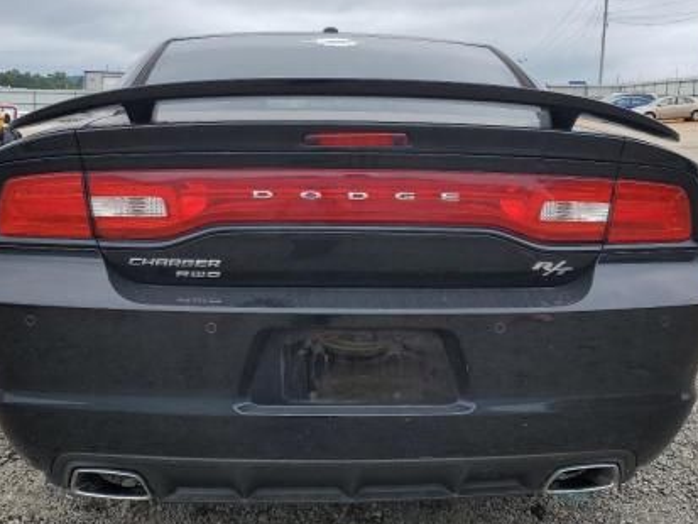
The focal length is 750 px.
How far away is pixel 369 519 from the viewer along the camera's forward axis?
97.2 inches

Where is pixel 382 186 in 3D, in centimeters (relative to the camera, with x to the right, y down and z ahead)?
(8, -17, 172)

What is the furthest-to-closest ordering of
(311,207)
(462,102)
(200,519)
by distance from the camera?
(200,519) > (462,102) > (311,207)

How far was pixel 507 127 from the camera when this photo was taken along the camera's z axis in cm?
176

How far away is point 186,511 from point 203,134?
55.0 inches

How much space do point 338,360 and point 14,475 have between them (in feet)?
5.30

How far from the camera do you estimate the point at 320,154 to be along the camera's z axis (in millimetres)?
1709

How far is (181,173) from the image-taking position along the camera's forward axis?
1714 mm

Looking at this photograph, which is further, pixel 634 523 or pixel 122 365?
pixel 634 523

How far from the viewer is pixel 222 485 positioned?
178 centimetres

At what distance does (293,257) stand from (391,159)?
320mm

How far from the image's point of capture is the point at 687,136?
29.7 m

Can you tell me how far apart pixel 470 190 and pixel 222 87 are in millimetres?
631

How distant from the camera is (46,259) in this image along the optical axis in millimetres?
1755

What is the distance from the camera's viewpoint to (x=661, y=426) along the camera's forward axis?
1.89 m

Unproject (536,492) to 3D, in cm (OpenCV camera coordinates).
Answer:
(47, 58, 189)

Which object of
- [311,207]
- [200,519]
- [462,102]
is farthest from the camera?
[200,519]

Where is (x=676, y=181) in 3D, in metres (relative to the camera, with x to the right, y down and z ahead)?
(0.83, -0.20, 1.90)

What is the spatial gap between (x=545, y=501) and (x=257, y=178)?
1.65 meters

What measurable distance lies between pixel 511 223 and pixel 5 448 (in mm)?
2240

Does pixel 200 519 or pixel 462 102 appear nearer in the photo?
pixel 462 102

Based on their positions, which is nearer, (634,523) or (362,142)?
(362,142)

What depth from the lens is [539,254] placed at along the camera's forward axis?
1.78 metres
